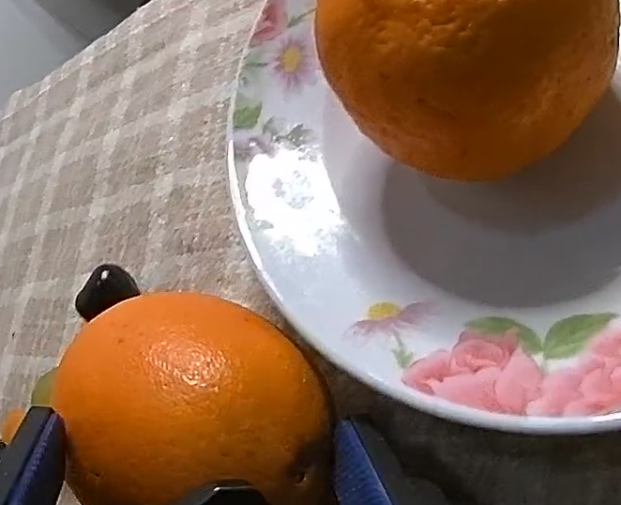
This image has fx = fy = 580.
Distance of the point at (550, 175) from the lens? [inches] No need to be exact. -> Approx. 5 inches.
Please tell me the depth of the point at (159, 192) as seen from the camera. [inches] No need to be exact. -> Approx. 9 inches.
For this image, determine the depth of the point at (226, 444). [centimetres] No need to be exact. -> Approx. 10 centimetres.
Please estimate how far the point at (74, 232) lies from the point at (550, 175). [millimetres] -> Approx. 219 millimetres.
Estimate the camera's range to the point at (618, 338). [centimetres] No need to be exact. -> Approx. 9 centimetres.
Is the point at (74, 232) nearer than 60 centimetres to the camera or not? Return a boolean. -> True
